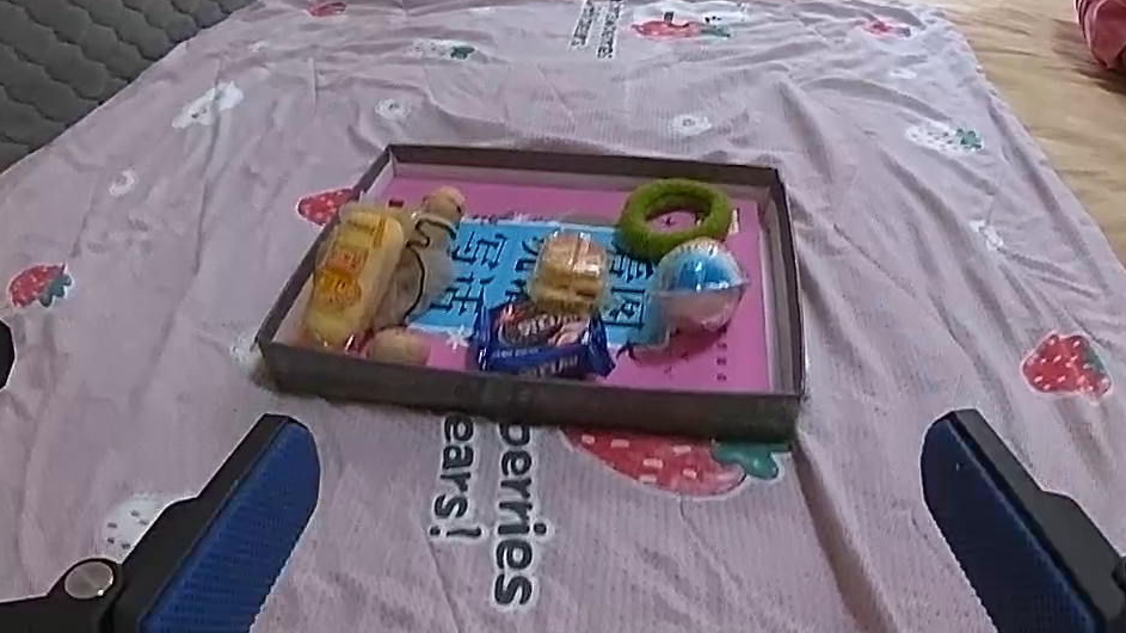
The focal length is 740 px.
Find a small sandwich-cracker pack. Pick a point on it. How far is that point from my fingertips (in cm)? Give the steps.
Where the fingertips would meet: pixel (631, 409), depth ≈ 12.9 cm
Small sandwich-cracker pack: pixel (568, 266), depth ≈ 40.3 cm
Forward = object depth - fingertip depth = 40.3 - 12.9 = 27.4 cm
Right of the fingertips ≈ -3.2 cm
Down from the fingertips ≈ -0.4 cm
Straight-line distance = √(forward² + right² + down²) = √(27.4² + (-3.2)² + (-0.4)²) = 27.6 cm
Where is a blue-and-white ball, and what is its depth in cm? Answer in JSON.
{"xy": [694, 283], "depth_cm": 39.4}
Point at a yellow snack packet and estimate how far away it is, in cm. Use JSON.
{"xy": [349, 272], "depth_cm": 40.1}
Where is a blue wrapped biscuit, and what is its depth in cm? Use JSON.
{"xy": [541, 335], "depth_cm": 39.3}
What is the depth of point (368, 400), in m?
0.385
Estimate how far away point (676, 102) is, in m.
0.674
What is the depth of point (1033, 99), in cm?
73.8
